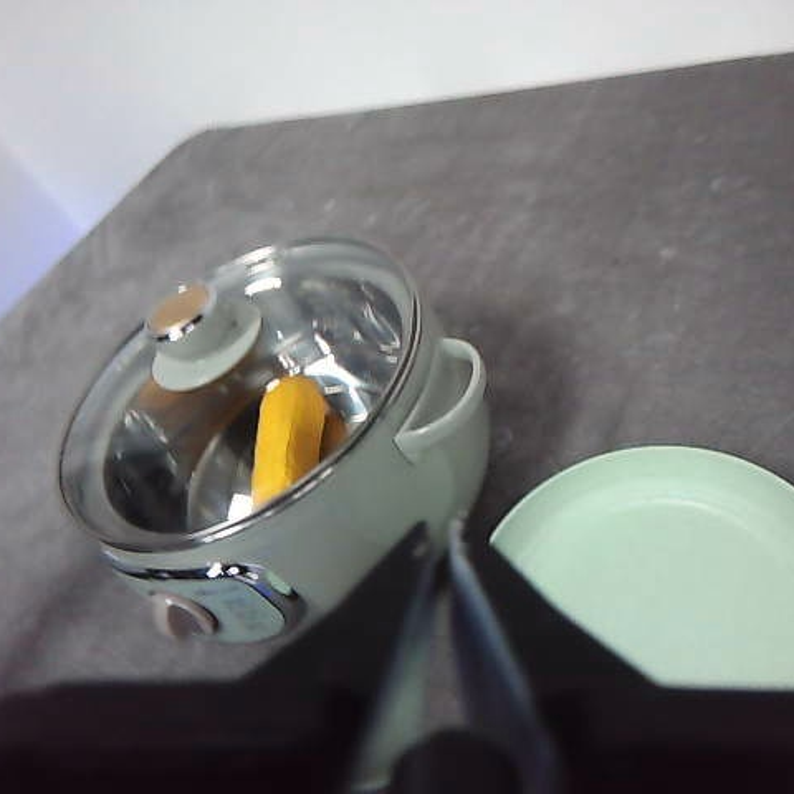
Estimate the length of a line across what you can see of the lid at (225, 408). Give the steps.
Actual size ≈ 23.0 cm
Opposite edges: (113, 545), (361, 244)
Size in the image = √((361 - 113)² + (545 - 244)²) = 390 px
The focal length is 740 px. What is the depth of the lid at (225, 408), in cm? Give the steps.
Depth = focal length · actual size / size in the image = 740 · 23.0 / 390 = 43.6 cm
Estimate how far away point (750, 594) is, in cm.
38.0
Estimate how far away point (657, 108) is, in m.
0.699
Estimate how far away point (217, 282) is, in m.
0.520
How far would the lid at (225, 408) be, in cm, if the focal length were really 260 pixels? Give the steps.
Depth = focal length · actual size / size in the image = 260 · 23.0 / 390 = 15.3 cm
